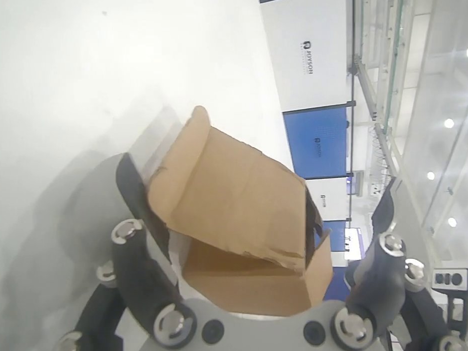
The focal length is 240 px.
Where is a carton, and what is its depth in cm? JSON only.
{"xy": [248, 202], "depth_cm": 13.9}
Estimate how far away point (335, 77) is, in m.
2.939
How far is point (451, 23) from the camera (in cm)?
405.2
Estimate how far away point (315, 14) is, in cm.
253.0
